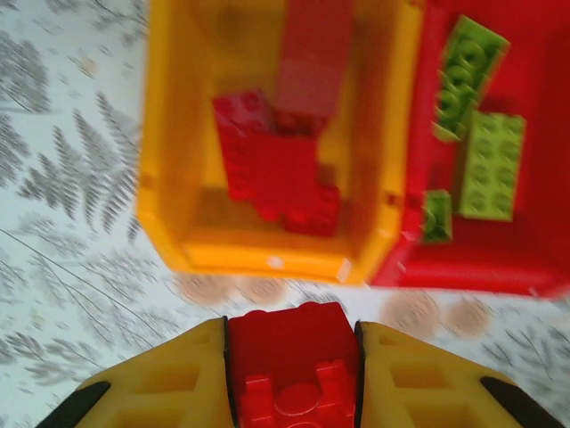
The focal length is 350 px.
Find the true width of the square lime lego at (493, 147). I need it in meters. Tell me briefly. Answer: Roughly 0.034 m.
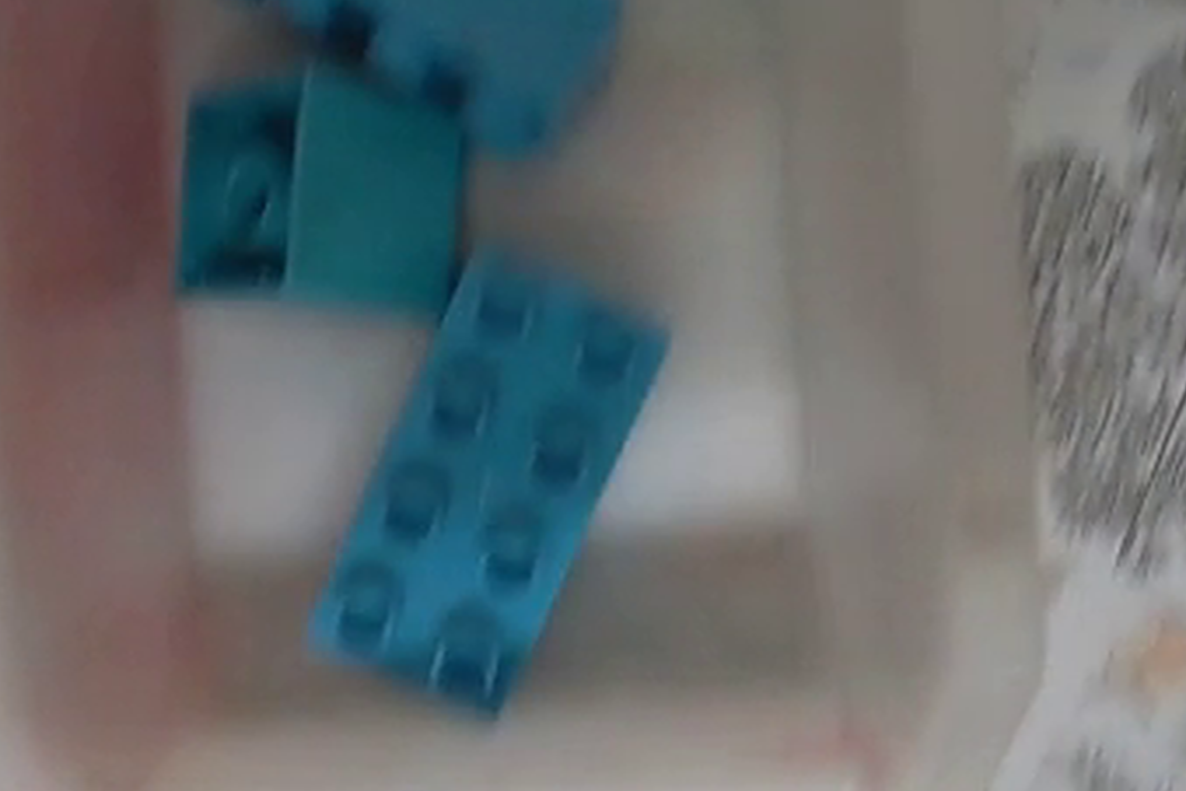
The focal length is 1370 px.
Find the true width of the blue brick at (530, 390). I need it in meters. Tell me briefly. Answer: Roughly 0.031 m.
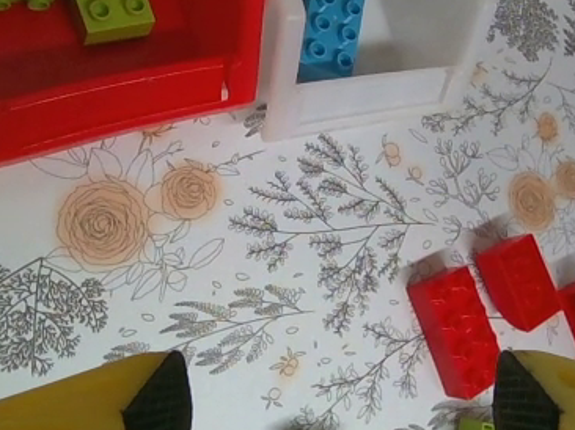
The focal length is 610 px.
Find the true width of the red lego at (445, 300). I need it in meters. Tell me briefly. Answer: Roughly 0.035 m.
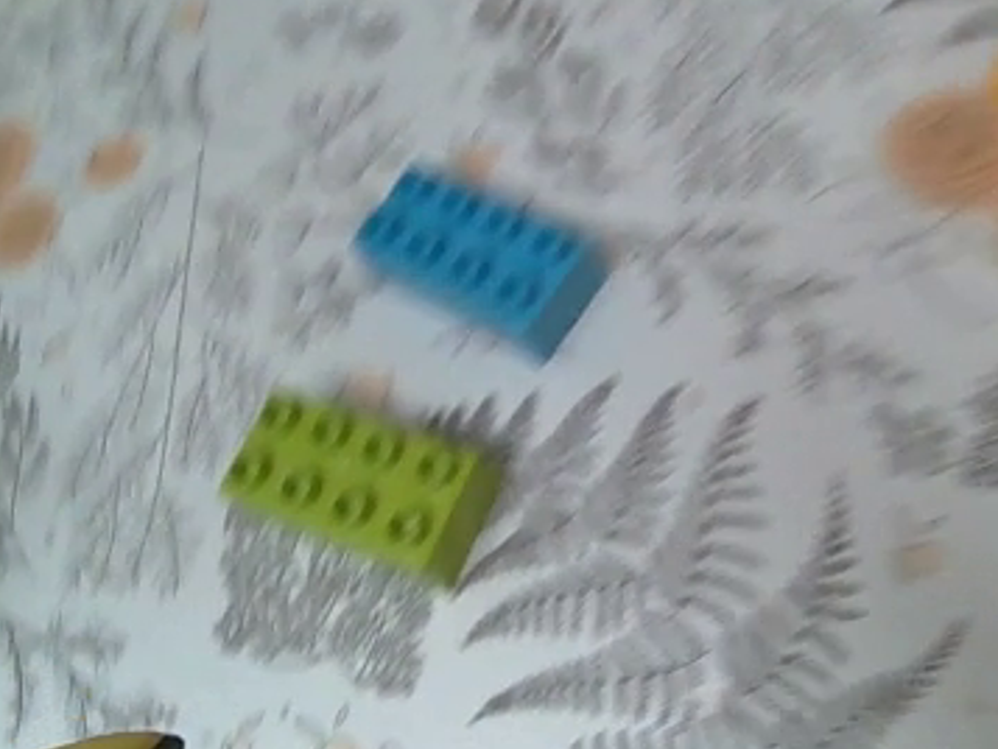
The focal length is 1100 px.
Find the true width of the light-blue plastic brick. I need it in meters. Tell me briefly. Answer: Roughly 0.032 m.
